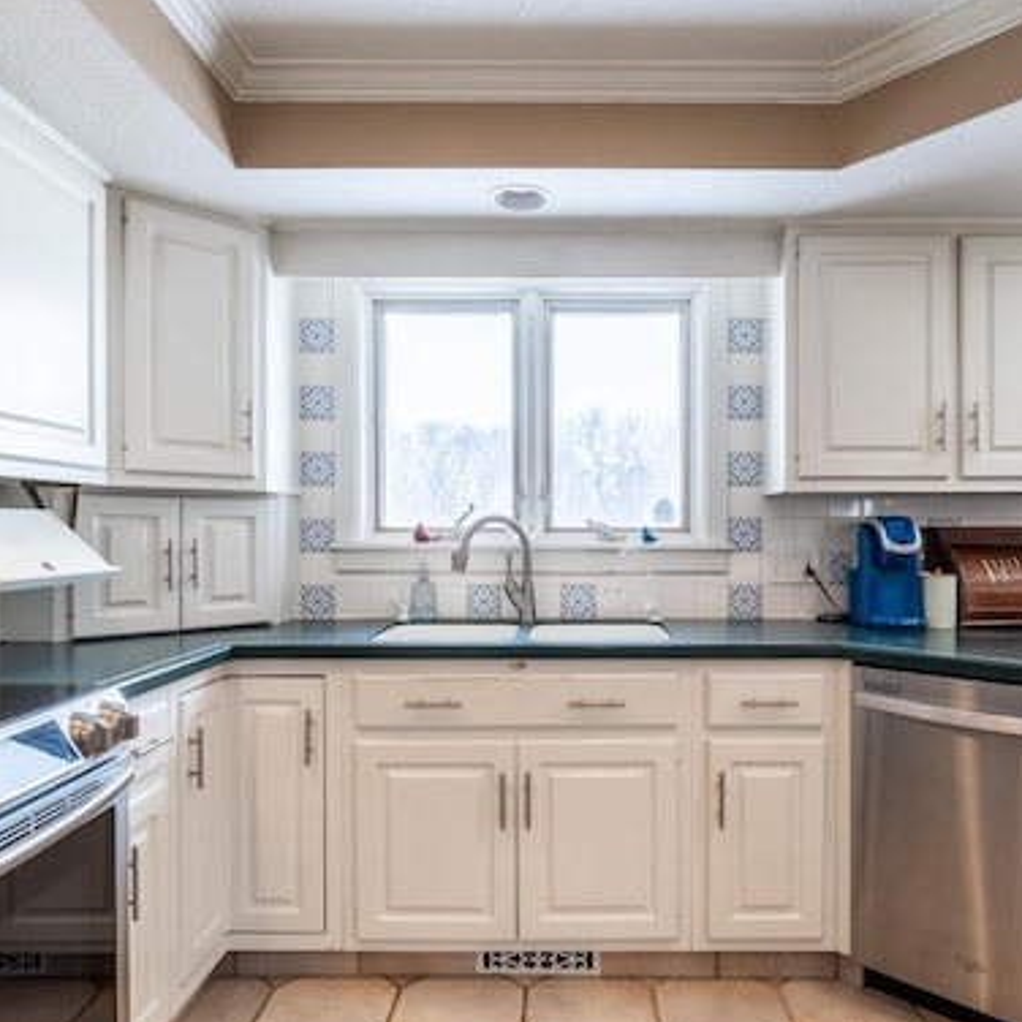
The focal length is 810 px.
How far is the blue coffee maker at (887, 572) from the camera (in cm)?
241.6
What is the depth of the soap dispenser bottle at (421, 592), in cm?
258.0
